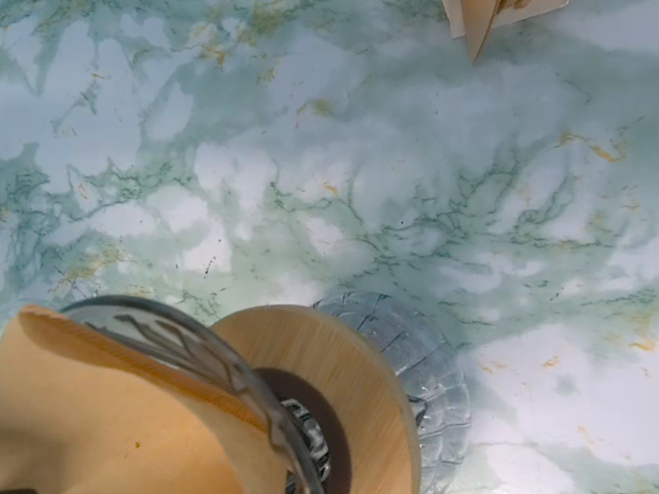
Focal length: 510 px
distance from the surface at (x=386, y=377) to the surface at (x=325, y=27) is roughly 7.8 inches
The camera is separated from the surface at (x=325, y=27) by 11.4 inches.
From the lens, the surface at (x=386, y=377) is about 6.1 inches away.
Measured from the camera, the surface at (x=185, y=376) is 4.2 inches away.
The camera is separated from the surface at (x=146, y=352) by 4.4 inches.
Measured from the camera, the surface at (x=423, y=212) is 10.3 inches away.
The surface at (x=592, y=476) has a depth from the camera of 8.7 inches.
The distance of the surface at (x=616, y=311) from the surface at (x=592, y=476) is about 2.8 inches.
